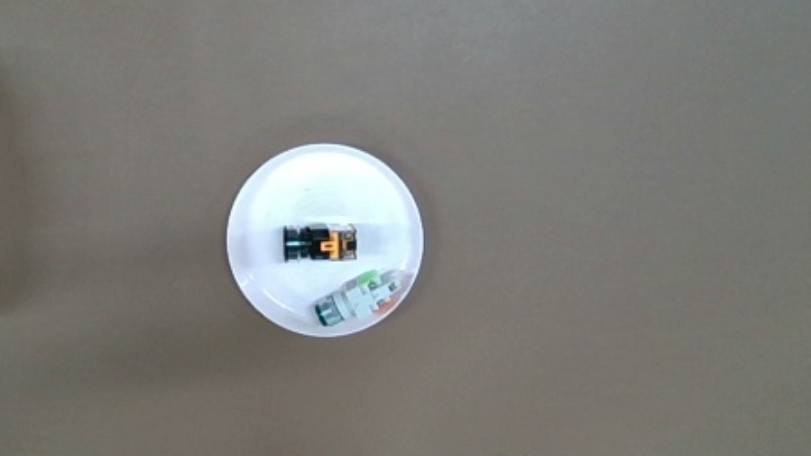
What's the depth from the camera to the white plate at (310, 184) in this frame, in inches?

About 26.1 in

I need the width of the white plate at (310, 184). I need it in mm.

About 184 mm

